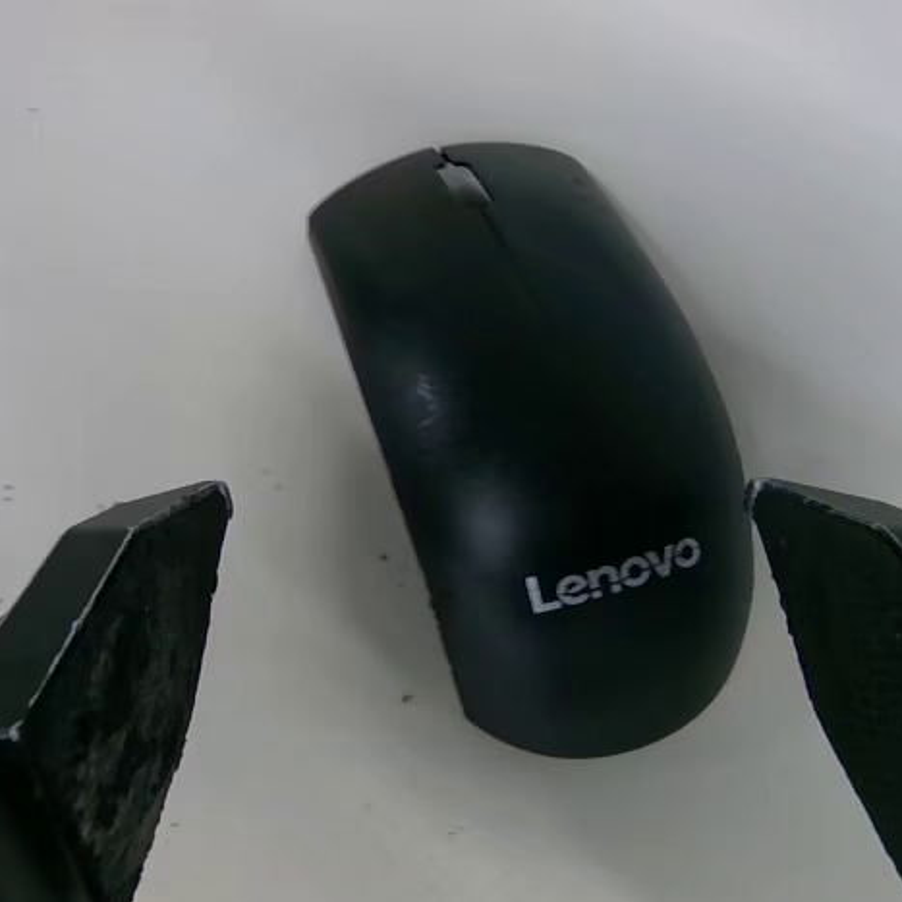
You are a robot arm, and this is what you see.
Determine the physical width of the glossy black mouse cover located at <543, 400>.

Around 5.3 cm.

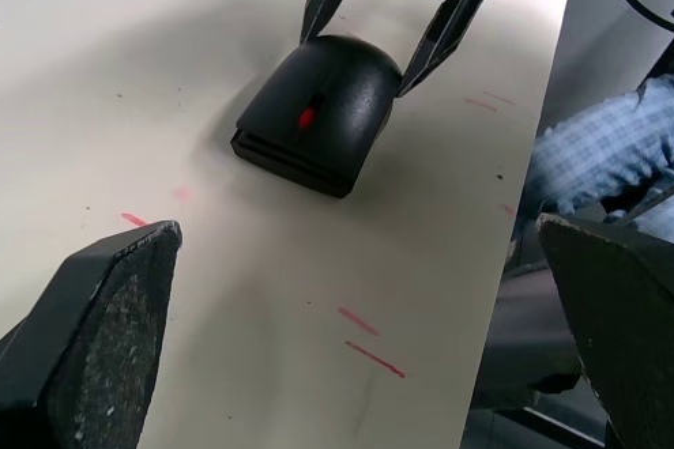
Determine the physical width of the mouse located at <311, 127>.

Around 5.6 cm.

